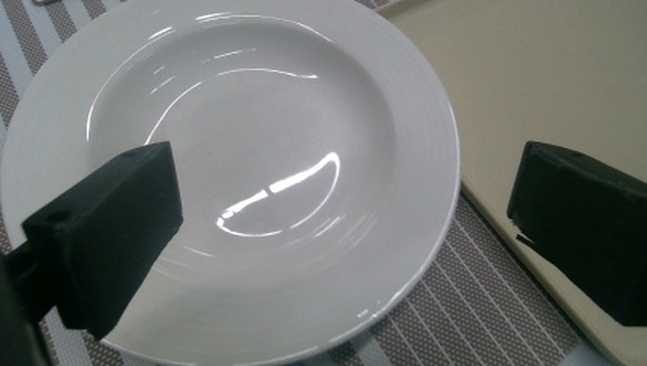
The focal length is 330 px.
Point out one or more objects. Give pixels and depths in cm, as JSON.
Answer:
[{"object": "plate", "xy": [252, 145], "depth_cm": 18.9}]

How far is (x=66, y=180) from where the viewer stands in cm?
14.9

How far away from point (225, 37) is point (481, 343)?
0.718 ft

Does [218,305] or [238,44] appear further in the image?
[238,44]

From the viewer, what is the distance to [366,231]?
159 mm

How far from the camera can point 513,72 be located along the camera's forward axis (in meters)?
0.231

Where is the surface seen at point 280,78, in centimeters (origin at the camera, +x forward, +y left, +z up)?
(20.6, 2.7, 6.5)

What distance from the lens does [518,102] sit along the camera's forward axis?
0.221 m

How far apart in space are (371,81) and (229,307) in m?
0.139

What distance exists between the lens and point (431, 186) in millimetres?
163

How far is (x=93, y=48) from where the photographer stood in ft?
0.571

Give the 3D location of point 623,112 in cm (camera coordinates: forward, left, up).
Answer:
(22.7, -20.6, 4.9)

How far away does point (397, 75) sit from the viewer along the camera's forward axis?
188 millimetres

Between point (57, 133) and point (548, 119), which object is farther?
point (548, 119)

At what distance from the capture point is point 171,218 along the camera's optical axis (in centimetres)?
8.4

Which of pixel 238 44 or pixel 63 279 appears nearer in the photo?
pixel 63 279

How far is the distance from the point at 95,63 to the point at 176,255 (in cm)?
11.0

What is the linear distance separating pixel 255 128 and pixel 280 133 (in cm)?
1.4
